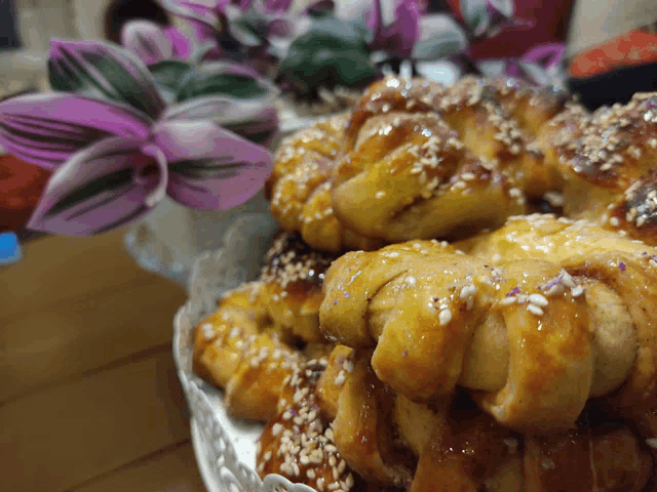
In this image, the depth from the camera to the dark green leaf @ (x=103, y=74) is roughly 0.267 m.
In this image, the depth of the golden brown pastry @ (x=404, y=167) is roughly 0.214 m.
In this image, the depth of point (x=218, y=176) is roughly 0.268 m.
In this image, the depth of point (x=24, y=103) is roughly 0.245 m.
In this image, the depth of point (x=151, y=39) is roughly 0.352 m.
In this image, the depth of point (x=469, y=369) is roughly 0.175 m.
